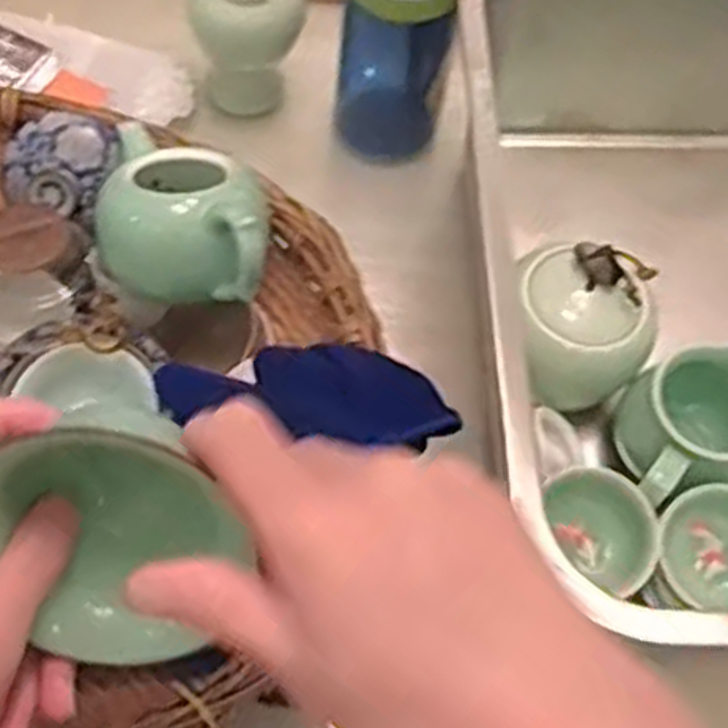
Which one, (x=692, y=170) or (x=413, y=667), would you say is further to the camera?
(x=692, y=170)

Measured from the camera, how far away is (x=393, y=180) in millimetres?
711

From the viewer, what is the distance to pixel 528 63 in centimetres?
65.6

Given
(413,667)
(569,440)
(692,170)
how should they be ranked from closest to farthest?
(413,667) → (569,440) → (692,170)

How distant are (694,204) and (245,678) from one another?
0.45 meters

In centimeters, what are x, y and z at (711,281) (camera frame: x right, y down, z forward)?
(21.5, -5.4, 67.0)

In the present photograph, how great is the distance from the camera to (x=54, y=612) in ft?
1.09

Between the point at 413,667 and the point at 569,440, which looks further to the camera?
the point at 569,440

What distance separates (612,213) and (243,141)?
0.820 ft

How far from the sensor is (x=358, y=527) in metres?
0.25

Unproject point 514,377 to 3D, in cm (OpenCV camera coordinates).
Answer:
(6.4, 0.5, 46.2)

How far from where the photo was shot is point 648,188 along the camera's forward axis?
2.291 feet

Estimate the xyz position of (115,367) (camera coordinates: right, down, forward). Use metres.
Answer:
(-0.123, 0.002, 0.500)

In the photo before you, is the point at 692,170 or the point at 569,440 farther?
the point at 692,170

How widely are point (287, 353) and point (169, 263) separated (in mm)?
72

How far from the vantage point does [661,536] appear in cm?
52.3

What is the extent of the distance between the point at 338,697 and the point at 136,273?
0.30 metres

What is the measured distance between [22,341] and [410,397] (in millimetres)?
189

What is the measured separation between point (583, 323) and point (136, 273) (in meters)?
0.24

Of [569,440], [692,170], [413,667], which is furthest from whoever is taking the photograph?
[692,170]

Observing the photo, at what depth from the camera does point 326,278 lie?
1.694 ft

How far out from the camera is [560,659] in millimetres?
235

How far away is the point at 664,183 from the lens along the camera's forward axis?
2.307 feet
